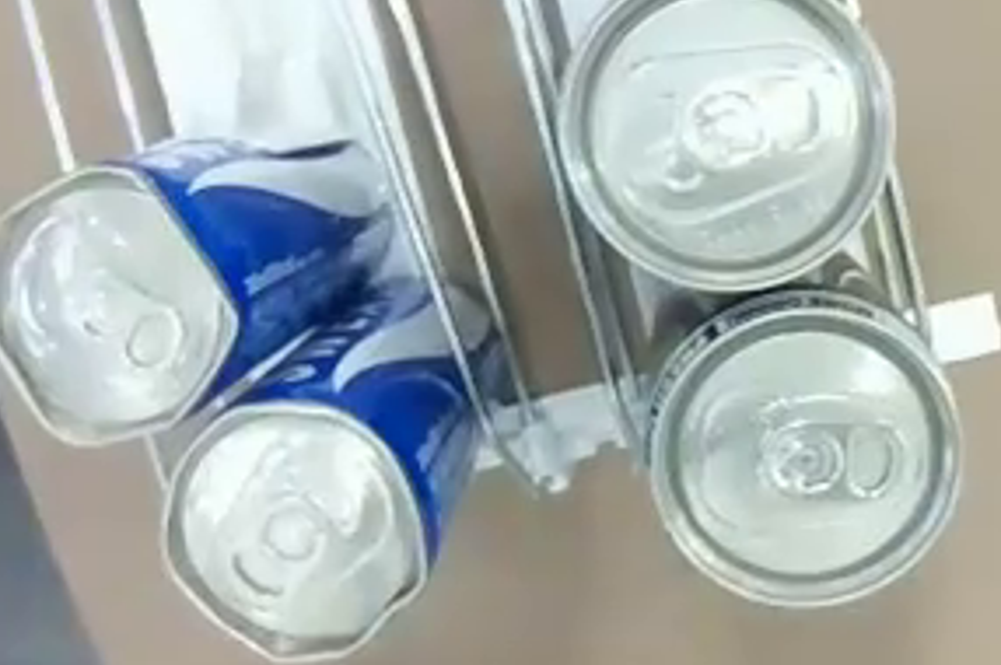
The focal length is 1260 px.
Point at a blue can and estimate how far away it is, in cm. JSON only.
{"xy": [316, 495], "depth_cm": 23.0}
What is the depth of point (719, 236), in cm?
20.4
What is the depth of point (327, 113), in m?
0.345
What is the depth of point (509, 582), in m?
0.386
